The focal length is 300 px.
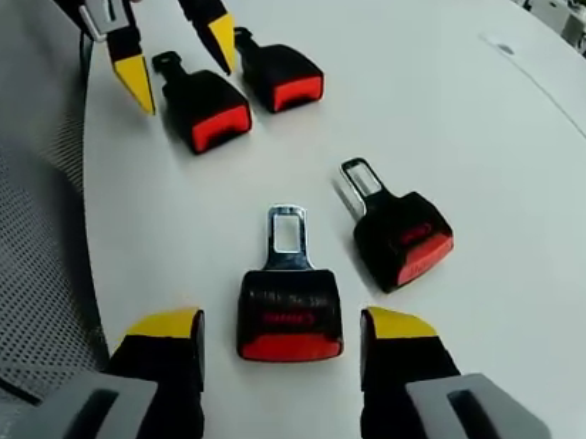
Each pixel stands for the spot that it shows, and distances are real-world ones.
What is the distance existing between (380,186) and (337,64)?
0.17 metres

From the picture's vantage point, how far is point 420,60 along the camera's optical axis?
33.0 centimetres

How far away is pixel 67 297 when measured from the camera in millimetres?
151

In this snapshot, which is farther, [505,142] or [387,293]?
[505,142]

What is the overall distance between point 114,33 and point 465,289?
296 mm

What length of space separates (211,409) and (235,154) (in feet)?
0.57

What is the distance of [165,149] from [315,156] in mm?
117

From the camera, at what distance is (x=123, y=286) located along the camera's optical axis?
0.527 feet

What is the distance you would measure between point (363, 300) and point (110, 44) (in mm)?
234

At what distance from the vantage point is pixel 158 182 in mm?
201

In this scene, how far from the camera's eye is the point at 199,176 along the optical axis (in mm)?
206

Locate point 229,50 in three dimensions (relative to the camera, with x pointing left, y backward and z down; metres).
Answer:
(0.049, -0.208, -0.134)

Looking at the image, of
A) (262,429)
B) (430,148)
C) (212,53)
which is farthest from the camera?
(430,148)

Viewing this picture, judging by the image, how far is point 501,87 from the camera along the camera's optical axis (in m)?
0.33

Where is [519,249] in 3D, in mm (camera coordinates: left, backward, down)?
(-190, -199, 30)

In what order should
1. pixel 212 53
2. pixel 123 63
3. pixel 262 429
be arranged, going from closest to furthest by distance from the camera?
pixel 262 429 < pixel 123 63 < pixel 212 53

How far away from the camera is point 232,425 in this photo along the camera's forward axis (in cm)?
13.0

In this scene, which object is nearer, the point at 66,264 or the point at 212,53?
the point at 66,264

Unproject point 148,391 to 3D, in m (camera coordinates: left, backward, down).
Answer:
(0.034, -0.059, 0.044)

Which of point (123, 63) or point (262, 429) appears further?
point (123, 63)

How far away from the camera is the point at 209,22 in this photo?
181 millimetres

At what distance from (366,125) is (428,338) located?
0.20 meters

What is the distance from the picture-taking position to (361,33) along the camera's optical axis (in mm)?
350
